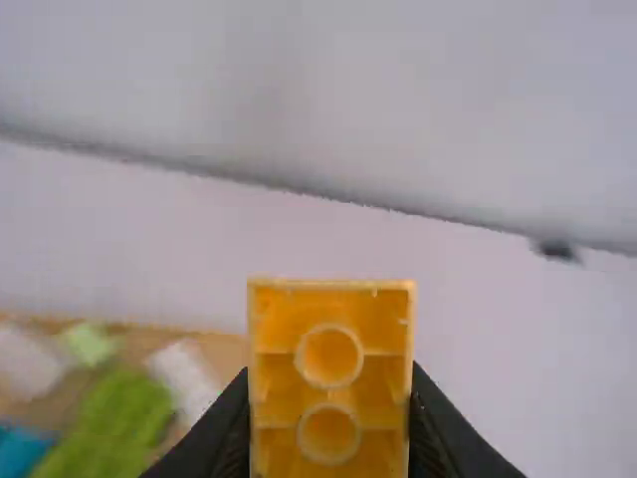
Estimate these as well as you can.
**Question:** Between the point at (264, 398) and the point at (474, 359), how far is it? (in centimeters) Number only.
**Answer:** 36.9

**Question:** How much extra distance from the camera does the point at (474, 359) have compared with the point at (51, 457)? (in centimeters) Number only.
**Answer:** 14.7

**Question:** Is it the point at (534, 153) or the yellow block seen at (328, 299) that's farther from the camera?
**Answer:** point at (534, 153)

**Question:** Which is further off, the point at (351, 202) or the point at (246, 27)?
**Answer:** point at (351, 202)

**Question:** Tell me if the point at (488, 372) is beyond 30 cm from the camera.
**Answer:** Yes

